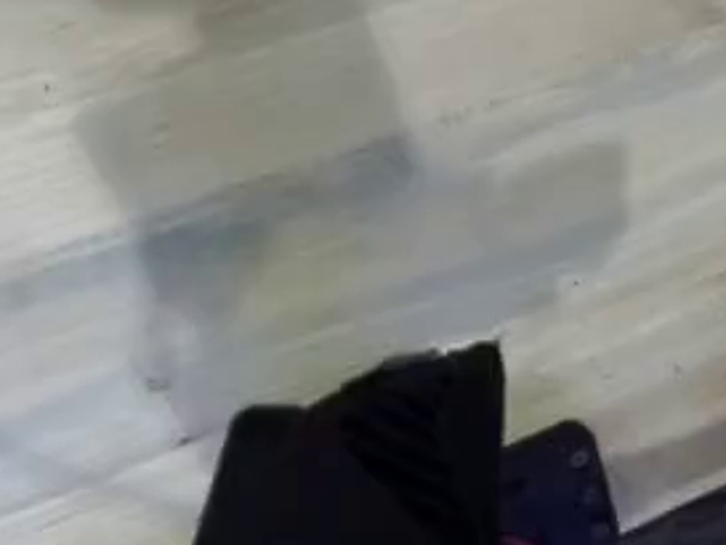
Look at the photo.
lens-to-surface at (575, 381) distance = 431 millimetres
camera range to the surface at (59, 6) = 350 millimetres
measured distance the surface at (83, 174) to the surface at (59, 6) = 57 millimetres
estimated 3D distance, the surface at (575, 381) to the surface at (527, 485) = 52 millimetres
